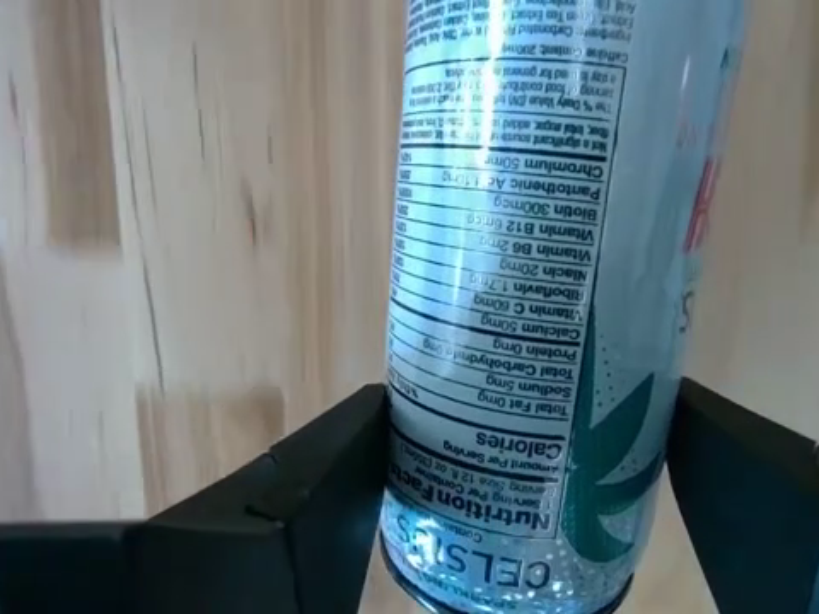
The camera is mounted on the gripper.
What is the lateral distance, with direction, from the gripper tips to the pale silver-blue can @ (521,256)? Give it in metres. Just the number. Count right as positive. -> -0.003
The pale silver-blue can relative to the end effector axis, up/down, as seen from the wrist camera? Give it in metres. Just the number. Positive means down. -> -0.036
